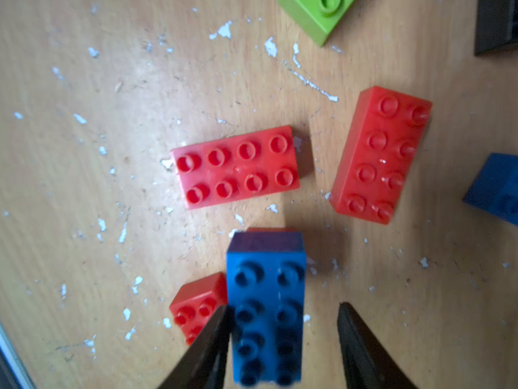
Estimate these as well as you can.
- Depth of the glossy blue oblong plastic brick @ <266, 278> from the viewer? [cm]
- 8.6 cm
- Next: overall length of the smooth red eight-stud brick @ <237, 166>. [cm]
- 6.2 cm
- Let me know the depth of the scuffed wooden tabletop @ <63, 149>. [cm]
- 13.1 cm
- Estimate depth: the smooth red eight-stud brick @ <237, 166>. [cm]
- 11.4 cm
